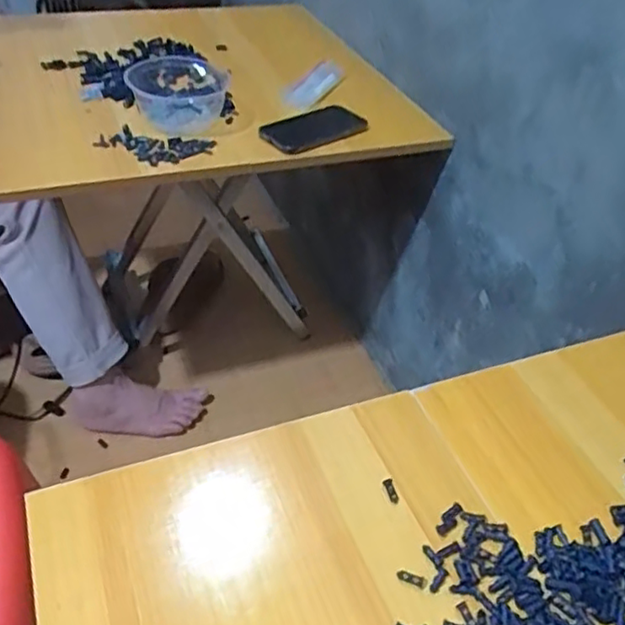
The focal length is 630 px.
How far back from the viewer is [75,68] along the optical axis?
0.990 meters

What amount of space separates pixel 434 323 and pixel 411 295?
8.9 centimetres

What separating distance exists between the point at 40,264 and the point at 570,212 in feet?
2.381

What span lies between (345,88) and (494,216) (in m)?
0.347

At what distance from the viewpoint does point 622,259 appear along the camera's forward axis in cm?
67.6

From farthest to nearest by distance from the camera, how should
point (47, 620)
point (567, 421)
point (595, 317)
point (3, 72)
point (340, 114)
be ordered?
point (3, 72), point (340, 114), point (595, 317), point (567, 421), point (47, 620)

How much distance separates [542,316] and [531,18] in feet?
1.151

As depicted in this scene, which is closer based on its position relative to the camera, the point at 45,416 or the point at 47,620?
the point at 47,620

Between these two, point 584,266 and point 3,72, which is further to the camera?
point 3,72

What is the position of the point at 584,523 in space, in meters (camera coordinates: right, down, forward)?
(0.190, 0.147, 0.443)

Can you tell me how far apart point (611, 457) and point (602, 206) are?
31.0 cm

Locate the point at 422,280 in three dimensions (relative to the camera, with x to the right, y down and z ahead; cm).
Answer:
(18.3, -5.3, 105.5)

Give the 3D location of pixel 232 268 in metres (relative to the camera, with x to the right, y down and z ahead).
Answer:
(-0.171, -0.095, 1.365)

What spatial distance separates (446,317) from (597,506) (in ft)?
1.801

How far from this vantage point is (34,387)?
3.566ft

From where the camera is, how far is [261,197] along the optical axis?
5.064 feet

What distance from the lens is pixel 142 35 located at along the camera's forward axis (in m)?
1.114

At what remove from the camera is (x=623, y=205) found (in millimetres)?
661

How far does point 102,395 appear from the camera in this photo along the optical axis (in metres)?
1.028

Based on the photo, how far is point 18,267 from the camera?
0.929 metres

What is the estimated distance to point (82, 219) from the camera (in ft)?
3.992

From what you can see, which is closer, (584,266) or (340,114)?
(584,266)

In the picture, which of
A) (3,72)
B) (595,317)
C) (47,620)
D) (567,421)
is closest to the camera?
(47,620)
